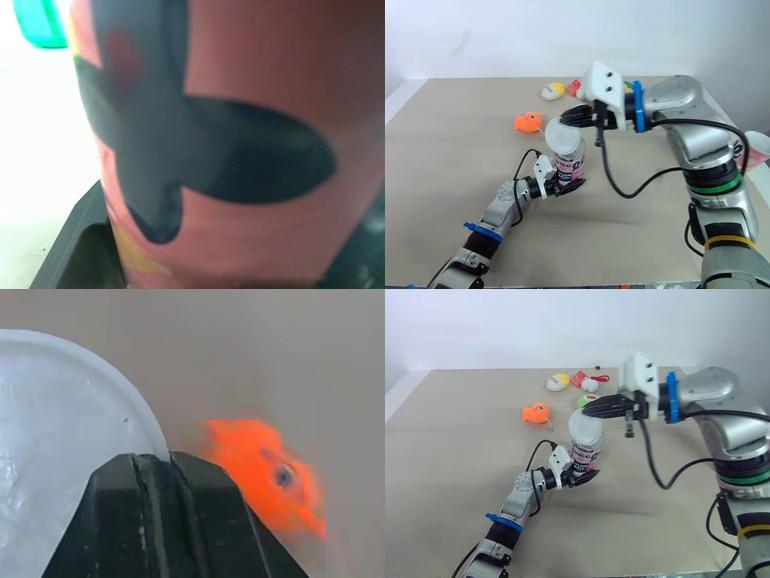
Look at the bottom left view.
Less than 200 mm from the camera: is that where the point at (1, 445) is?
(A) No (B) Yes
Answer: (B) Yes
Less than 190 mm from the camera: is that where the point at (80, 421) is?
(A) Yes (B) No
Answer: (A) Yes
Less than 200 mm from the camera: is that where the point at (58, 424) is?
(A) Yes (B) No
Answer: (A) Yes
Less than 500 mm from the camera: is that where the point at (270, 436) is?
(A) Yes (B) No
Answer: (A) Yes
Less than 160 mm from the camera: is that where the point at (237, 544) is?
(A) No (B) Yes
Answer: (B) Yes
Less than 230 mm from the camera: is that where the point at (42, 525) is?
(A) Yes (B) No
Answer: (A) Yes
